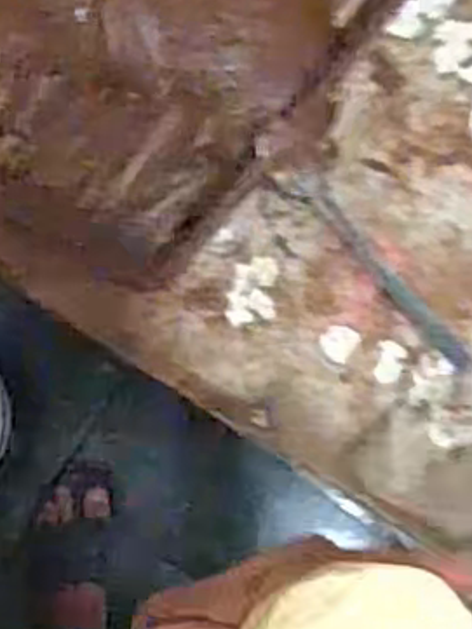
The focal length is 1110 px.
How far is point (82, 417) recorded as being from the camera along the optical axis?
4.475 ft

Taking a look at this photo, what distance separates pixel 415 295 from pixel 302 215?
3.09 inches

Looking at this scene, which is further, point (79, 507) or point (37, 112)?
point (79, 507)

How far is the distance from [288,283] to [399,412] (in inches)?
3.75

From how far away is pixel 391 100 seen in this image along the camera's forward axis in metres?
0.65

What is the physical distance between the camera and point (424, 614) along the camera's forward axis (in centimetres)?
31.4

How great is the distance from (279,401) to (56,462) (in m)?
0.79

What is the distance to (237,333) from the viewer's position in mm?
637

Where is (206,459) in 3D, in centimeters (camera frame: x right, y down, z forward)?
(-3.6, 17.2, 134.0)

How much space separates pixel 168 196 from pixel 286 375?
12.3 centimetres

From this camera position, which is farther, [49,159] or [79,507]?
[79,507]

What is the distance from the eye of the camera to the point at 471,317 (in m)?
0.64

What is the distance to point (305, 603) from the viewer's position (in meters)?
0.30

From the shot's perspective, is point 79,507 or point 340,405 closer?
point 340,405

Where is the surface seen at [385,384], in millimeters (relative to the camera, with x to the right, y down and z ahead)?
(84, 39, 632)

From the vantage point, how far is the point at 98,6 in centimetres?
62.6

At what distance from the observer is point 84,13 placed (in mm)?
628

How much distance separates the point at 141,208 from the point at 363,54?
6.23 inches

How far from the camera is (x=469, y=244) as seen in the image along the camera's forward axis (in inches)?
25.23

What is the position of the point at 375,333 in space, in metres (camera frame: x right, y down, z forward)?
(0.078, 0.010, 0.635)

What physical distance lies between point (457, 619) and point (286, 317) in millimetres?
334
